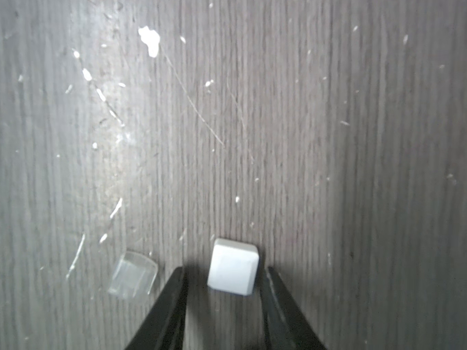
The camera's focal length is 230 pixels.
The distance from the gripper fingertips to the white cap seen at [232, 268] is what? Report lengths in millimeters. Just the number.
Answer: 8
